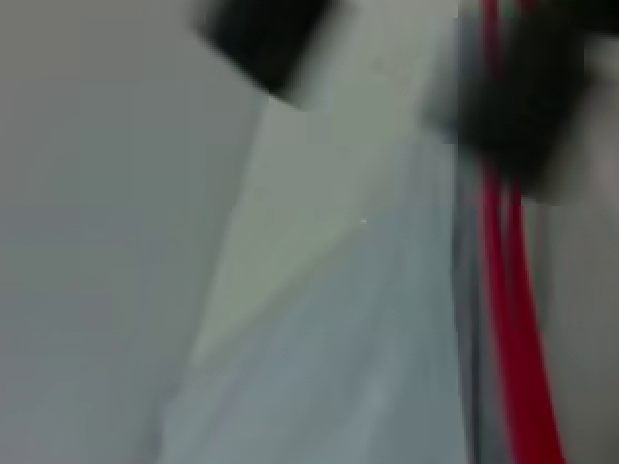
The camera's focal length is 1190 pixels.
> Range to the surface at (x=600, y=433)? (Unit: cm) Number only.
31.2
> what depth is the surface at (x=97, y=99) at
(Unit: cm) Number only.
52.9
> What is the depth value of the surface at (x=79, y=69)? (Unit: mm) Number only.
527
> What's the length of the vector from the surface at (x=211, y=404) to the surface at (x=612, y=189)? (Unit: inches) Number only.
7.5
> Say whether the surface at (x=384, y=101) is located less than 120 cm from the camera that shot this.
Yes.
